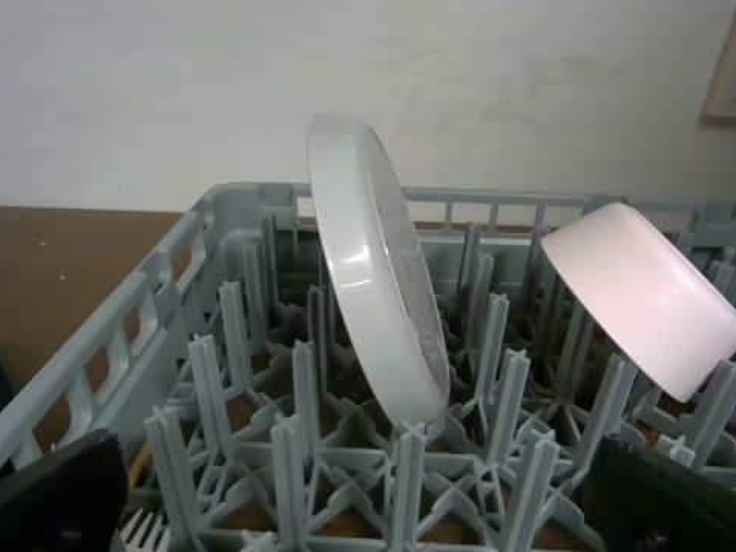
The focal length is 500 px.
Find the depth of the pale pink bowl at pixel (647, 299). (in centimeters) Reply in plain English.
Answer: Approximately 25 centimeters.
Find the depth of the round white plate at pixel (379, 262). (in centimeters) Reply in plain English.
Answer: Approximately 21 centimeters.
Find the depth of the surface at (301, 190). (in centimeters) Reply in plain English.
Answer: Approximately 44 centimeters.
Find the depth of the surface at (197, 312). (in centimeters) Reply in plain English.
Answer: Approximately 38 centimeters.
Find the depth of the surface at (443, 310). (in centimeters) Reply in plain English.
Answer: Approximately 43 centimeters.
Find the depth of the surface at (362, 285). (in centimeters) Reply in plain English.
Answer: Approximately 20 centimeters.
